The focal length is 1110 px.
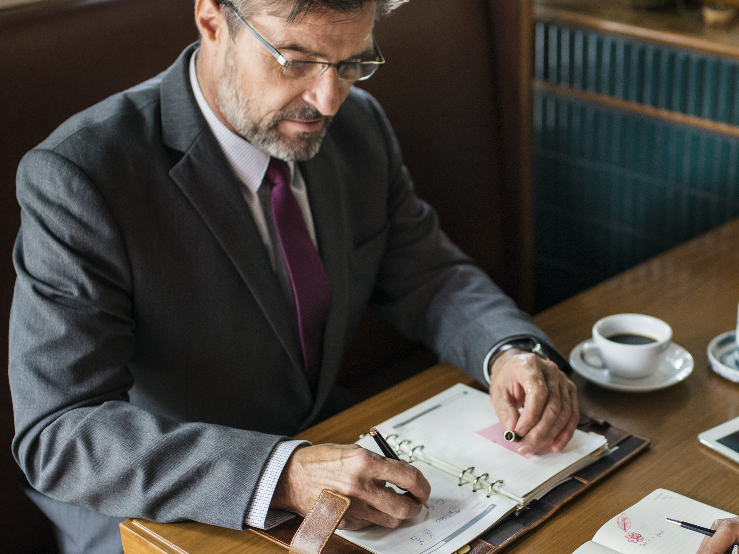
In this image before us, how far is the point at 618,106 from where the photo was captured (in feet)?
8.82

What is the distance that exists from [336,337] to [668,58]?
1.22 meters

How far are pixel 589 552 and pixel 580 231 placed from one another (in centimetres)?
181

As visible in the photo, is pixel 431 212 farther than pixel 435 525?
Yes

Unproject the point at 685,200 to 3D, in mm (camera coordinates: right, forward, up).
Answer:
(761, 2630, 186)

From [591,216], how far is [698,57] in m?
0.55

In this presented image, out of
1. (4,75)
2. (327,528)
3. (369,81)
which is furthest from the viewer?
(369,81)

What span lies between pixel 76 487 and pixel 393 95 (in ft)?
3.68

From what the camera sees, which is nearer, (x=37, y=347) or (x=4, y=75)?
(x=37, y=347)

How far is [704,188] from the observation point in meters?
2.57

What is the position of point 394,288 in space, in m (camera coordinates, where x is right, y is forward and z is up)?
(0.04, 1.94, -0.02)

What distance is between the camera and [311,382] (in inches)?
71.2

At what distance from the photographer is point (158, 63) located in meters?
1.94

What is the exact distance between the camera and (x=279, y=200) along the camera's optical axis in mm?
1700

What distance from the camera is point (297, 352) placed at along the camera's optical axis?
1.74 metres

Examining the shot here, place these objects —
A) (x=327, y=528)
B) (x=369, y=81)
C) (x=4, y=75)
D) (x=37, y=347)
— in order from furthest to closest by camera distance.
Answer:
1. (x=369, y=81)
2. (x=4, y=75)
3. (x=37, y=347)
4. (x=327, y=528)

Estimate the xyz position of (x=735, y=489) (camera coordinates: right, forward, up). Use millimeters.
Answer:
(450, 1324, -261)

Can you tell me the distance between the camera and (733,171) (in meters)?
2.49

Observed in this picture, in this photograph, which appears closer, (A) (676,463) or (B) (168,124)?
(A) (676,463)

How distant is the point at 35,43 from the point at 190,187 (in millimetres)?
382

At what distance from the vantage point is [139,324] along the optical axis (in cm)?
162

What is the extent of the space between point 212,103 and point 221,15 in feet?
0.43

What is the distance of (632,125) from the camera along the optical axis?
268cm
